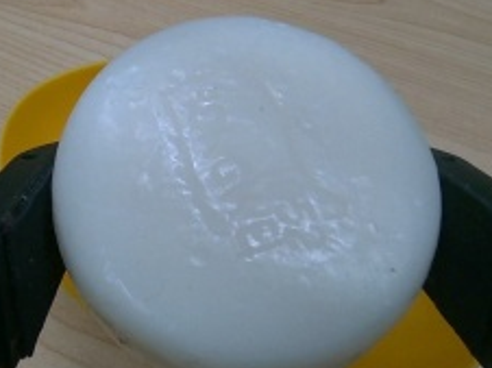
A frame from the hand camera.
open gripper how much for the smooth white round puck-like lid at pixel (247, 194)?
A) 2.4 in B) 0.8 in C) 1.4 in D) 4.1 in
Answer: A) 2.4 in
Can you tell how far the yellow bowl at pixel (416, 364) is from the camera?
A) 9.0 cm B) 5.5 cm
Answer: A) 9.0 cm
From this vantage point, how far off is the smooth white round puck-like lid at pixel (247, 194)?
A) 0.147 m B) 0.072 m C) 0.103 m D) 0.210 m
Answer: B) 0.072 m
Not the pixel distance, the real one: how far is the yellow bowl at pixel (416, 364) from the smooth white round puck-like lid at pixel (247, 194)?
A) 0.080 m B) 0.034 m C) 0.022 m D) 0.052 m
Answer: D) 0.052 m
